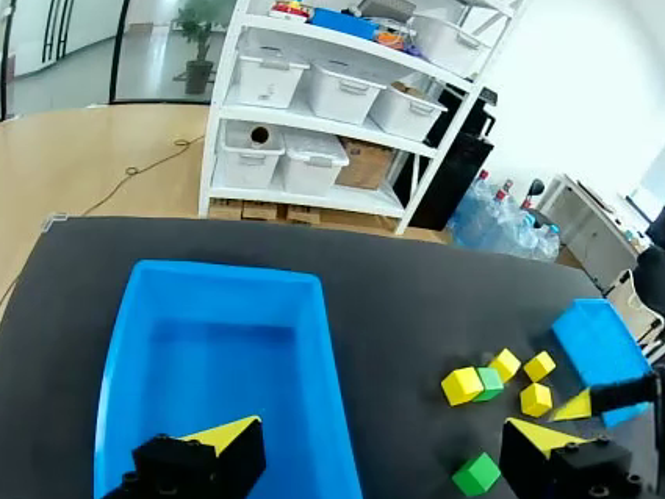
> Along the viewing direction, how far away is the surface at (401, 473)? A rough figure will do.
24cm
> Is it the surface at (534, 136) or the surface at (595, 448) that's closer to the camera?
the surface at (595, 448)
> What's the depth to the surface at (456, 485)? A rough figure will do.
24cm
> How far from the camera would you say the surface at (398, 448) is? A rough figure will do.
26cm
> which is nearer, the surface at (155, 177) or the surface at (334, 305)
the surface at (334, 305)
